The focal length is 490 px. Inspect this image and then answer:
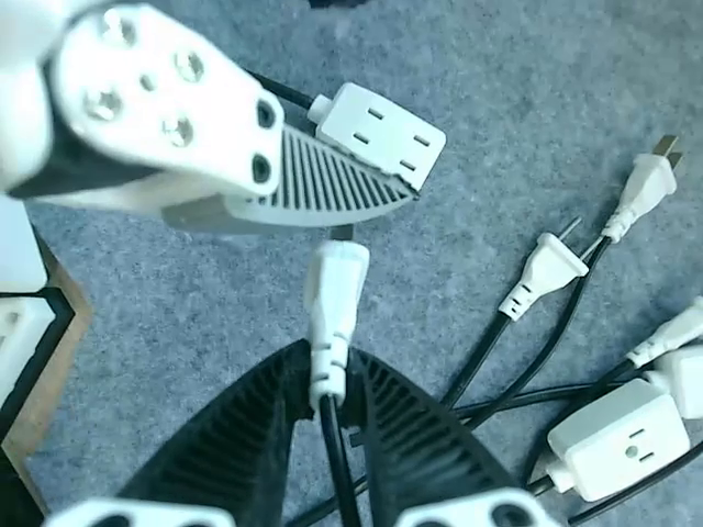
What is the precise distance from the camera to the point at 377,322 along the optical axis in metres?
0.210

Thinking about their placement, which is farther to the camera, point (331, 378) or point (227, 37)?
point (227, 37)

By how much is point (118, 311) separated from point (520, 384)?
168 millimetres

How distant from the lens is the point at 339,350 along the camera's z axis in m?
0.116

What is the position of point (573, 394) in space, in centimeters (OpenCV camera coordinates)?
(9.0, 5.6, 21.1)

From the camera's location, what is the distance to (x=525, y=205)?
0.221 metres

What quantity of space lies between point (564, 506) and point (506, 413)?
45 mm

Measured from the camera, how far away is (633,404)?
19.4cm

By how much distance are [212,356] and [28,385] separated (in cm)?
7.1

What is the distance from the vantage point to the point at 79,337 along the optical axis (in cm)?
19.9

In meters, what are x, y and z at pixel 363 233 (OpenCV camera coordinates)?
(0.000, -0.013, 0.213)

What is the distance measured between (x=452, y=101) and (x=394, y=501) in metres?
0.185

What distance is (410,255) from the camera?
0.701 feet

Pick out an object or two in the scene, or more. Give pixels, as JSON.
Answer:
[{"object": "plug", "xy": [333, 290]}]

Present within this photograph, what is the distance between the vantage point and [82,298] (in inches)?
7.87

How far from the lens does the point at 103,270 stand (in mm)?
202

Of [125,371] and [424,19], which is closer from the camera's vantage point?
[125,371]

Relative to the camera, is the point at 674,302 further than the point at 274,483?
Yes
